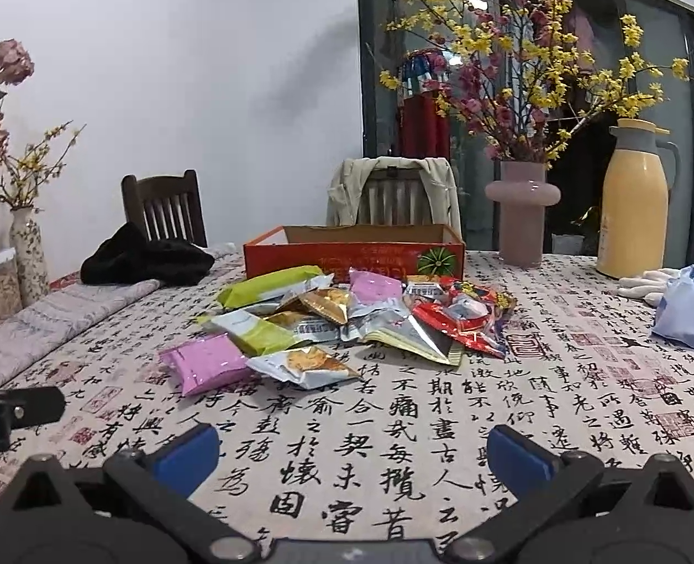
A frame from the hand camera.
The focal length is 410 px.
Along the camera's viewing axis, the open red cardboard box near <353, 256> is 0.590 m out.
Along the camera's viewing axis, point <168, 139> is 1.292 m out.
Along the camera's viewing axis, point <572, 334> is 0.413 m out.
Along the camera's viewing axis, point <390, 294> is 0.493 m out.
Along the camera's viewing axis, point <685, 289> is 0.359 m out.
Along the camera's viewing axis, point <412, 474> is 0.222 m out.
